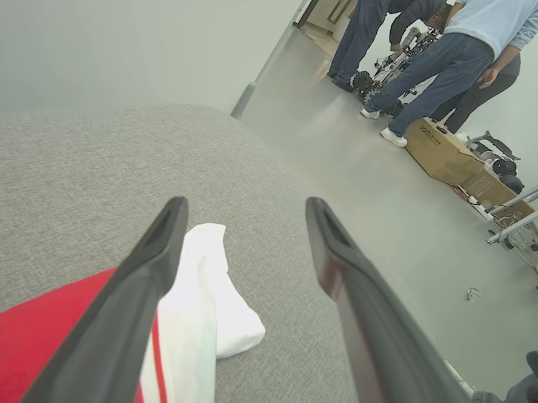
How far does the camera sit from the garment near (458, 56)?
The depth of the garment near (458, 56) is 1.97 m.
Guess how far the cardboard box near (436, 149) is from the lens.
The image puts the cardboard box near (436, 149) at a depth of 2.29 m.
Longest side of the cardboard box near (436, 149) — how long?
The longest visible dimension of the cardboard box near (436, 149) is 0.62 m.
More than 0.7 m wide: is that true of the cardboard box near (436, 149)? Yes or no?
No.
